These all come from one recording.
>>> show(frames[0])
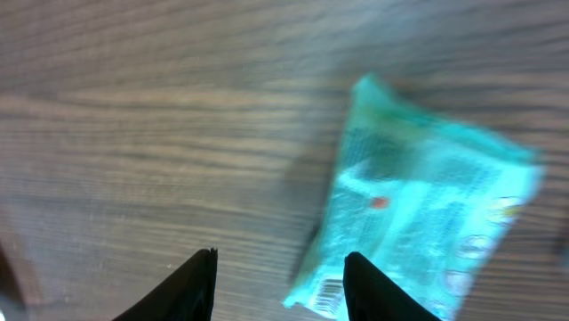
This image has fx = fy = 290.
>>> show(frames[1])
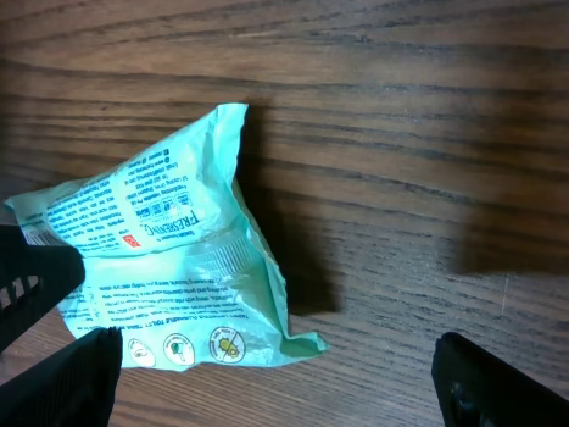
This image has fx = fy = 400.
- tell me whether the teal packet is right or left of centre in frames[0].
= right
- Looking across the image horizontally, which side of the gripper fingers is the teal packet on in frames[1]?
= left
